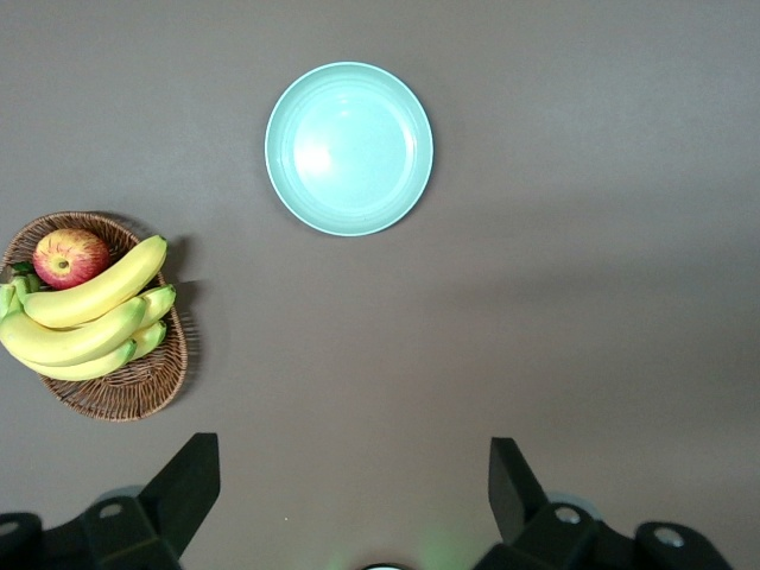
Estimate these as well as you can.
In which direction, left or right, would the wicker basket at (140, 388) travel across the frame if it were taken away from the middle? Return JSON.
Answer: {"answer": "left"}
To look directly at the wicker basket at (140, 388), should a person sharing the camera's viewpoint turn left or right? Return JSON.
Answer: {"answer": "left"}
